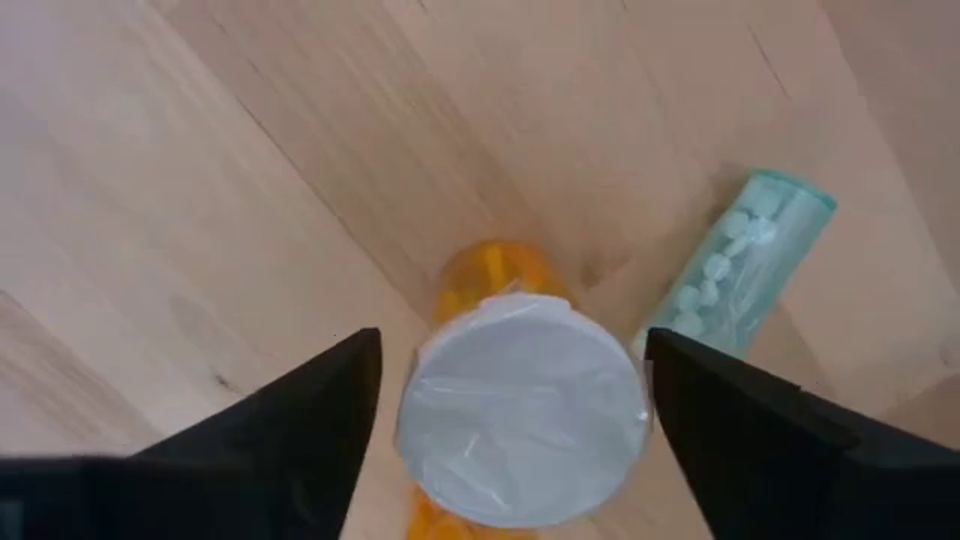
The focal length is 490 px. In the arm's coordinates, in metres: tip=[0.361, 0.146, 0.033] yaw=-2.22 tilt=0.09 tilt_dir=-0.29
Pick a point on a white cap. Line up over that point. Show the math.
White cap: at (521, 425)
Where the gripper would land: (527, 352)
Error right in the image ≈ -0.003 m
Error up in the image ≈ -0.003 m
Image right, in the arm's axes = (cos(yaw), sin(yaw)) = (cos(-2.22), sin(-2.22)) = (-0.605, -0.797)
Image up, in the arm's axes = (-sin(yaw), cos(yaw)) = (0.797, -0.605)
Move = error right × image right + error up × image up = -0.003 × (-0.605, -0.797) + (-0.003) × (0.797, -0.605) = (-0.001, 0.004) m
Target = tip + move = (0.361, 0.146) + (-0.001, 0.004) = (0.360, 0.150) m
Length of the move = √((-0.001)² + 0.004²) = 0.004 m
Lined up before the move (within 0.02 m)? 0.004 < 0.02, so yes
